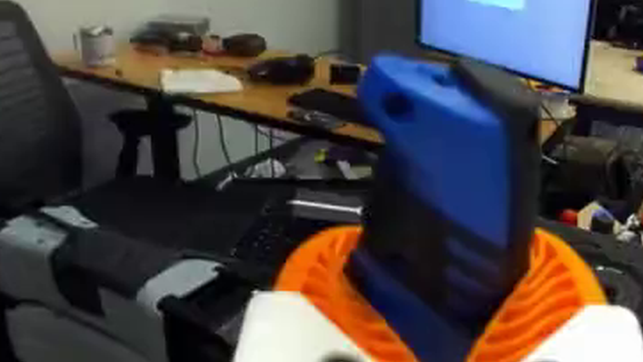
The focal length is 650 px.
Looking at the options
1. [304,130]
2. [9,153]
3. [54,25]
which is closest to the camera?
[304,130]

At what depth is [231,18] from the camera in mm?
2934

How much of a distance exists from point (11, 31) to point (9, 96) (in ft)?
0.61

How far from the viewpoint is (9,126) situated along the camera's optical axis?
6.009 ft

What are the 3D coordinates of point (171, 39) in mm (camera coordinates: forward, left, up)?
(2337, 504, 485)

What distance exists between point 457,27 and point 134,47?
1.21 metres

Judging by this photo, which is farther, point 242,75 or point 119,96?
point 119,96

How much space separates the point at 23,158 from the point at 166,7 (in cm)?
103.1

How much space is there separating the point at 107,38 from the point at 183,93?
0.39 meters

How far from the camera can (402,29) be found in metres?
3.25

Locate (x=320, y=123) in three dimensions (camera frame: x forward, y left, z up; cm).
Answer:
(161.0, -0.1, 14.1)

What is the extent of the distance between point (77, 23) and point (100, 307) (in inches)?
84.88

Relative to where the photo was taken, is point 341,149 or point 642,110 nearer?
point 642,110

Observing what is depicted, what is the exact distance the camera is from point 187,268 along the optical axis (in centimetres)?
44.7

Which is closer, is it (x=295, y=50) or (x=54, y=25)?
(x=54, y=25)

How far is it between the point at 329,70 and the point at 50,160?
0.82 metres

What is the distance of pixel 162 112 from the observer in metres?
2.07

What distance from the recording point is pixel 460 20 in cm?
160.5

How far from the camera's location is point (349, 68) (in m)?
1.99

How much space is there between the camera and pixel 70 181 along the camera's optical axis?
198.1 cm

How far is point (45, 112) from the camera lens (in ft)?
6.34

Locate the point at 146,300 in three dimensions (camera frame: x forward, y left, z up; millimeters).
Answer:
(424, 107, -75)

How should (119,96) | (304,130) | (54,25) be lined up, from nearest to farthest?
(304,130) → (54,25) → (119,96)
